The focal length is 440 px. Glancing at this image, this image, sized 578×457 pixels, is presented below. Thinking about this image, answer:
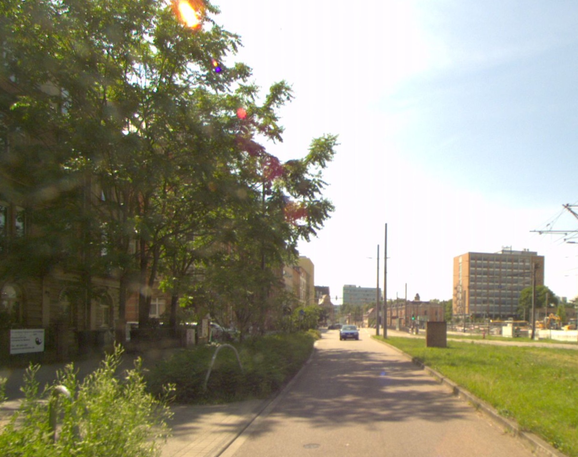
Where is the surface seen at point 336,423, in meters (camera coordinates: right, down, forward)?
(0.80, 3.21, 6.79)

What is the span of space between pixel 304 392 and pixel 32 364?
11.0 m

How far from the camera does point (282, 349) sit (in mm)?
14323

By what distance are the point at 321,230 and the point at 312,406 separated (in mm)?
13996

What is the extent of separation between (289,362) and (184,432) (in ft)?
20.9

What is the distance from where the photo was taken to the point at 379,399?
9075 millimetres

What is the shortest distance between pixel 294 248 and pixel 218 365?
16.1 m

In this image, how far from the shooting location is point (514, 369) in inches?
549

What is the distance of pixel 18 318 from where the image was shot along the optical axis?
22.8 m

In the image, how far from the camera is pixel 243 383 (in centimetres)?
897

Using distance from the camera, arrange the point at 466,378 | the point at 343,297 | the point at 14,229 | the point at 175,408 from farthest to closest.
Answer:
the point at 343,297, the point at 14,229, the point at 466,378, the point at 175,408

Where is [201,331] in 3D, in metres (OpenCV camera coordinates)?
(-5.08, 6.25, 26.86)

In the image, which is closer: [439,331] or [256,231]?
[256,231]

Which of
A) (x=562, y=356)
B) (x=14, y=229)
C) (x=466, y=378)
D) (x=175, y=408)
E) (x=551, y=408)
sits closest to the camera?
(x=551, y=408)

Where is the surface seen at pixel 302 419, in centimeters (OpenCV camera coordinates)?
(23, 332, 723)

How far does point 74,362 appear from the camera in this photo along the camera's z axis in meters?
17.0

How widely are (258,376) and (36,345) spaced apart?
860cm

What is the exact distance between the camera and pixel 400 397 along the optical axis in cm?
922

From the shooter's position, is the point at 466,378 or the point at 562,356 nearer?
the point at 466,378

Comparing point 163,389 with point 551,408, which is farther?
point 163,389

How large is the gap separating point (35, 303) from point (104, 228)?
10.0 m

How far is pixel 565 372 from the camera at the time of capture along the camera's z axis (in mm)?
12858

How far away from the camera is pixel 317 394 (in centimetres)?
978
